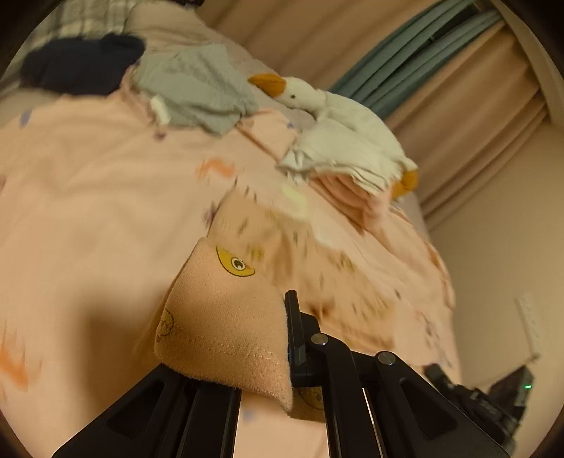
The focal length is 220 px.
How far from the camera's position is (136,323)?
144 millimetres

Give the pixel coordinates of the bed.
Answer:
[88, 169]

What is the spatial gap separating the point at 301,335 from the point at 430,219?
1.78 m

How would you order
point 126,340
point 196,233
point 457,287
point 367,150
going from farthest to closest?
point 457,287, point 367,150, point 196,233, point 126,340

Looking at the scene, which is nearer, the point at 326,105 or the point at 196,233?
the point at 196,233

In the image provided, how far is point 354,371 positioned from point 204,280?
0.07 metres

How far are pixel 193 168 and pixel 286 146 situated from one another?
26.1 centimetres

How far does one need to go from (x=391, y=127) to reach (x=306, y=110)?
2.137ft

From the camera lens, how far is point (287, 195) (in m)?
0.39

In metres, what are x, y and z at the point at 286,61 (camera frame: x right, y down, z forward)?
(0.026, -1.033, 0.929)

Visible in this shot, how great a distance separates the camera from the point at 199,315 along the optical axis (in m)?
0.07

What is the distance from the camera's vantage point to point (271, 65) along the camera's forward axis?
3.109 feet

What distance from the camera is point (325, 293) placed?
0.29m

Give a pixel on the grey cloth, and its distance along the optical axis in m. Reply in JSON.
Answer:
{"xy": [197, 92], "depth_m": 0.335}

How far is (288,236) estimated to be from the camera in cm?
28.2

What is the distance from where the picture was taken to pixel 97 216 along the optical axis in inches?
6.34

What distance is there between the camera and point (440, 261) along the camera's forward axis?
71.9cm

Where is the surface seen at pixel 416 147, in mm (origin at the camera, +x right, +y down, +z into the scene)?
(863, -607, 1106)

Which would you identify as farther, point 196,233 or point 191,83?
point 191,83
